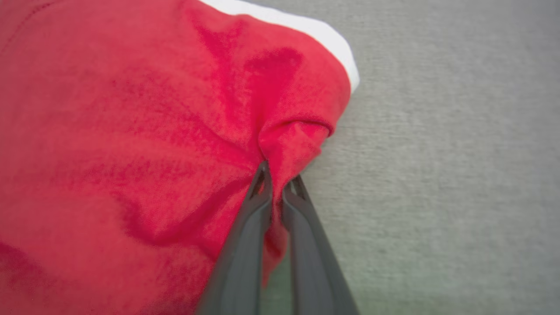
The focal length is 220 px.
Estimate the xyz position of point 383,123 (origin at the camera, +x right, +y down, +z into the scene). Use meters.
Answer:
(0.054, -0.016, 0.111)

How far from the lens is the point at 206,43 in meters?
0.127

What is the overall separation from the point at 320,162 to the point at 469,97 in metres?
0.092

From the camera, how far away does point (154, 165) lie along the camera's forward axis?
10.4 centimetres

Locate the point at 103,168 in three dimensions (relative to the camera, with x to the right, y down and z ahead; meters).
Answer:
(-0.087, 0.007, 0.104)

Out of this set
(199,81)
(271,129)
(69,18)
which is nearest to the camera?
(271,129)

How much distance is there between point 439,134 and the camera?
10.7 centimetres

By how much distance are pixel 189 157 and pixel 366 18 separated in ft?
0.466

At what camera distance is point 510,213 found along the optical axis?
0.093 meters

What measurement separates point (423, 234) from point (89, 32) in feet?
0.743

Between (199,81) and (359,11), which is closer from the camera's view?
(199,81)

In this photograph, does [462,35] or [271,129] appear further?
[462,35]

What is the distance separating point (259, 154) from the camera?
0.103 metres

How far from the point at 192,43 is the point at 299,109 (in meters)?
0.085

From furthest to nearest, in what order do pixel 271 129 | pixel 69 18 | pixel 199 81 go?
pixel 69 18 > pixel 199 81 > pixel 271 129

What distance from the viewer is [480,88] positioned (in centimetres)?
11.6

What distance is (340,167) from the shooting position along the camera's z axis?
10.4 cm

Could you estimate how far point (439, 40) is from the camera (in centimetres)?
13.0

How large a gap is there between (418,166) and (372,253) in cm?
4.7

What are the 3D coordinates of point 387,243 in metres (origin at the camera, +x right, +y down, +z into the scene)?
(0.047, 0.038, 0.092)

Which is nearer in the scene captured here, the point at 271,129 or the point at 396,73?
the point at 271,129

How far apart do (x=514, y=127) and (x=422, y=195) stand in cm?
6.8

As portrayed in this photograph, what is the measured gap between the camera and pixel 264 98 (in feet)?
0.350
